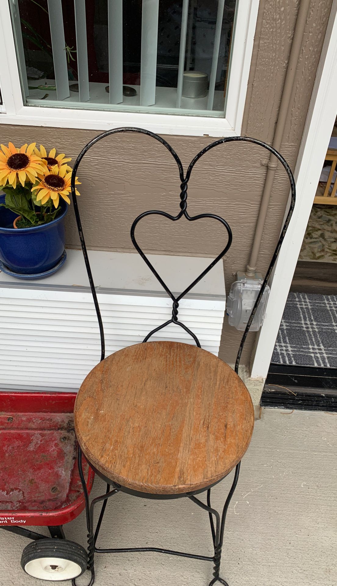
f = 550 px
- width (the round wooden seat @ x=164, y=417) (m): 0.34
- camera range to the black rubber tire @ x=56, y=552 (m): 1.32
- the round wooden seat @ x=164, y=417 depth (m): 1.22
- the wagon wheel @ x=54, y=559 span (m): 0.16
